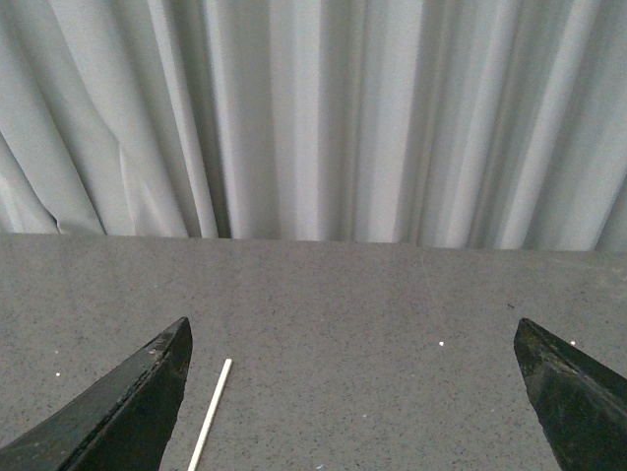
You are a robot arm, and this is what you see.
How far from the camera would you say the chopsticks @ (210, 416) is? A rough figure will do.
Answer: 39 centimetres
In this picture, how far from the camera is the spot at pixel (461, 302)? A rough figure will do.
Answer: 55 centimetres
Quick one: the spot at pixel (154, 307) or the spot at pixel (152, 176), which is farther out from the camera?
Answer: the spot at pixel (152, 176)
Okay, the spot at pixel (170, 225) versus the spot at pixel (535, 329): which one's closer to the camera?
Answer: the spot at pixel (535, 329)
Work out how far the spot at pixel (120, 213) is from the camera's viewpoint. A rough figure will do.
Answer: 71 centimetres
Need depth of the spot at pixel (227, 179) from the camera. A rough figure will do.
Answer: 66 centimetres
